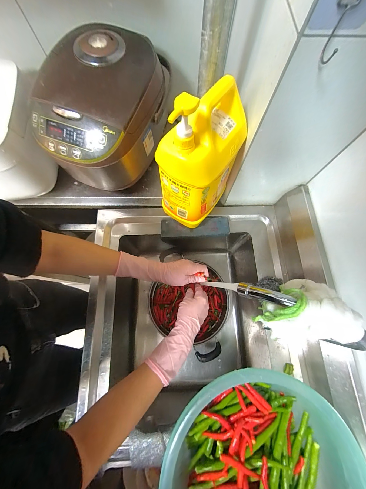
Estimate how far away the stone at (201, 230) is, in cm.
54.3
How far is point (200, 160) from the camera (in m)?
0.324
